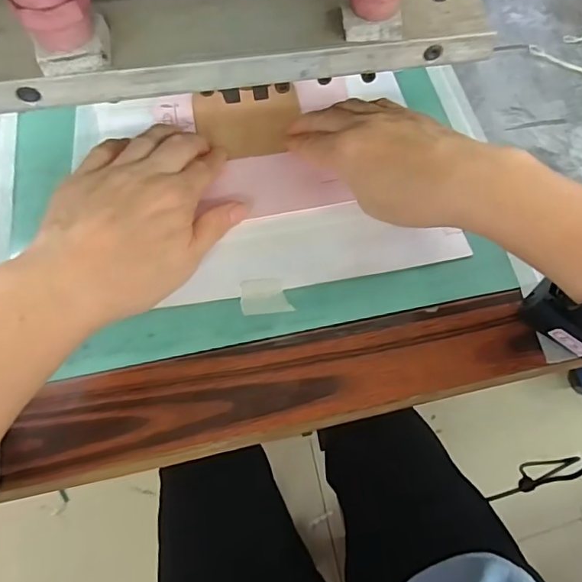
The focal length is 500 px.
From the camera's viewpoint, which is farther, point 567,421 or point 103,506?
point 103,506

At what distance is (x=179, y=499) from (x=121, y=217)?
0.39 meters

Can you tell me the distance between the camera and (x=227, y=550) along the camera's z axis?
536mm

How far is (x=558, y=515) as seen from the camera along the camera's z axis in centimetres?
95.7

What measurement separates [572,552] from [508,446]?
0.23 m

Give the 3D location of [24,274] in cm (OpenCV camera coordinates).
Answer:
(-11.9, -0.8, 24.5)

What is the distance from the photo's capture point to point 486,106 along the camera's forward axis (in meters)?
0.39

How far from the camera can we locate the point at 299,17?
0.28 meters

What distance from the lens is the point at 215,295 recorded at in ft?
1.06

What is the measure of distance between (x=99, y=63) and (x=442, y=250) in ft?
0.75

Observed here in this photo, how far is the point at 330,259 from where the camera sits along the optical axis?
1.073 ft

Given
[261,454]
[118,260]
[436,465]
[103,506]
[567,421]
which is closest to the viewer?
[118,260]

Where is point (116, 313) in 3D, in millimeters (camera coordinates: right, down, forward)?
(-85, 11, 264)

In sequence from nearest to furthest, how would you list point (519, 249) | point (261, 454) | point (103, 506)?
point (519, 249), point (261, 454), point (103, 506)

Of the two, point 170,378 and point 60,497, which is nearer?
point 170,378

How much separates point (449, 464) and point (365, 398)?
0.34 metres

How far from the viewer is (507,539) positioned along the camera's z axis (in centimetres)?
51.8

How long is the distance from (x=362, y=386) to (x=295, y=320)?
0.06m

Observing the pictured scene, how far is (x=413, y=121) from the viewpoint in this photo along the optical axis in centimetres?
29.2

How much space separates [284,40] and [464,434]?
0.92 meters

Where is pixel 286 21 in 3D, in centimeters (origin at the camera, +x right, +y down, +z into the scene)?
(-0.2, -15.3, 28.0)

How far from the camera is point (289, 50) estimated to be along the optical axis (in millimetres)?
274

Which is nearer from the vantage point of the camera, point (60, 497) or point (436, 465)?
point (436, 465)
